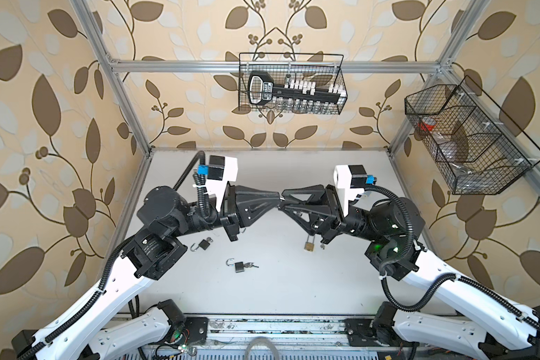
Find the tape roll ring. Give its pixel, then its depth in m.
(267, 341), 0.752 m
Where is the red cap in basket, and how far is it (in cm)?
(427, 124), 89.0 cm
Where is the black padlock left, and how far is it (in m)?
(204, 244), 0.934 m
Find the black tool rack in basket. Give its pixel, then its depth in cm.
(261, 91), 86.6 cm
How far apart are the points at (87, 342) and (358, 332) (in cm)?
68.2
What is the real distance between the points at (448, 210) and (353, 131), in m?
0.485
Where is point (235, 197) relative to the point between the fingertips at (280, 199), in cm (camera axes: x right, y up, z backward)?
-8.0, 0.5, 1.8
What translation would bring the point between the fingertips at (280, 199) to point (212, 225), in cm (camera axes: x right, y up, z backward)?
-12.2, -4.6, 1.1
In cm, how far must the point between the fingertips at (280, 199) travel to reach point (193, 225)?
16.3
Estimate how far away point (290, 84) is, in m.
0.839
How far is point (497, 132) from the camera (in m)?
0.691
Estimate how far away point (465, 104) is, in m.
0.803
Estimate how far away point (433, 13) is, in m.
0.817
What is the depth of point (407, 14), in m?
0.820
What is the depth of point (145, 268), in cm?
42.7
